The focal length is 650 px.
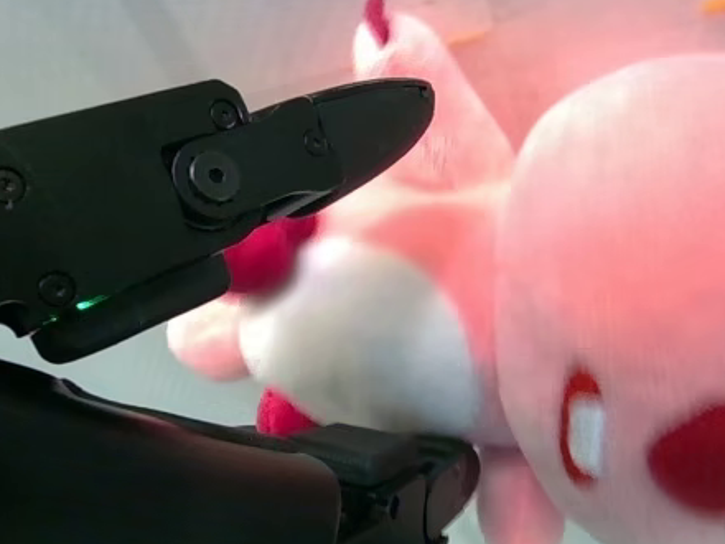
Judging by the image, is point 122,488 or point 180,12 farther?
point 180,12

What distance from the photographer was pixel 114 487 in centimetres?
6.2

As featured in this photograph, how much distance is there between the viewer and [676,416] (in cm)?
10.2

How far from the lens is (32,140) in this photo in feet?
0.23

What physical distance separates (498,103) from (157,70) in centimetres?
9.6

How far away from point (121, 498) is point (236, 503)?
0.01 metres

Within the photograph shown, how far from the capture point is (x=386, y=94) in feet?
0.36

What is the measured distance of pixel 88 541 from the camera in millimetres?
60

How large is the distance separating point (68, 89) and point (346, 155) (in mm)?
133

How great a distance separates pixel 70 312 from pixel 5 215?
0.042 feet

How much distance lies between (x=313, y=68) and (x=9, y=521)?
0.15m

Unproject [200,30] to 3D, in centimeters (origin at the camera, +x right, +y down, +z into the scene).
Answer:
(-4.3, -6.4, 17.8)

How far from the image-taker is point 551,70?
0.563 ft

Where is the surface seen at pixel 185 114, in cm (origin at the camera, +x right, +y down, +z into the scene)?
(-2.3, -2.0, 8.5)

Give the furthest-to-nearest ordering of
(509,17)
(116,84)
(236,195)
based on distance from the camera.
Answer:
(116,84) > (509,17) > (236,195)

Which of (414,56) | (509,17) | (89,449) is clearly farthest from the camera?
(509,17)

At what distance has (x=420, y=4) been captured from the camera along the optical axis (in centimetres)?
16.4

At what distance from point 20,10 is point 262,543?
170 mm

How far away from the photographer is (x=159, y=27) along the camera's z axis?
0.18 meters

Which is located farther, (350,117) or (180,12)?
(180,12)

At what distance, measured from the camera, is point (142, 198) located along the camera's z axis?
81 mm

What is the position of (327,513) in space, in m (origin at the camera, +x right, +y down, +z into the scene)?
(-0.005, 0.031, 0.082)

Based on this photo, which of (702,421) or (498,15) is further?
(498,15)
